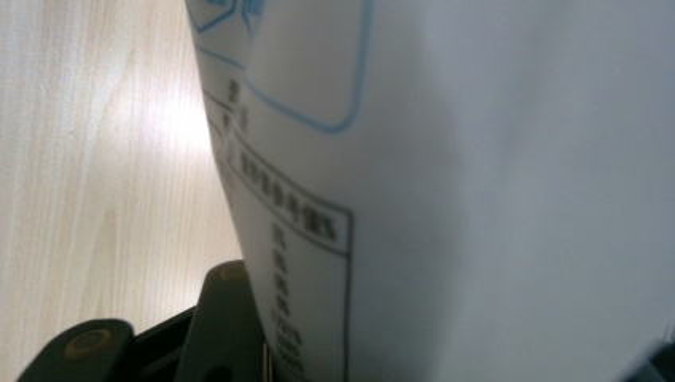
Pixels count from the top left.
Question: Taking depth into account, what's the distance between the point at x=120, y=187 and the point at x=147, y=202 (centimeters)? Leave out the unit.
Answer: 3

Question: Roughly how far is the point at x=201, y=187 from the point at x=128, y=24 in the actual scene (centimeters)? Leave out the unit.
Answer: 15

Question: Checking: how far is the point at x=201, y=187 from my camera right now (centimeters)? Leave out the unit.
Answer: 30

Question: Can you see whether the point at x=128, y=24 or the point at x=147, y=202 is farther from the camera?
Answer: point at x=147, y=202

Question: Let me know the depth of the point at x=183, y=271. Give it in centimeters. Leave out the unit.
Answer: 29

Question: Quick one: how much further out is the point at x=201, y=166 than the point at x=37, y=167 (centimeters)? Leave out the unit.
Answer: 15

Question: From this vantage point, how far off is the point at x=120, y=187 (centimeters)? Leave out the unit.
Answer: 19

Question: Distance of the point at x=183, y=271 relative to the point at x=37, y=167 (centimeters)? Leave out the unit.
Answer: 17

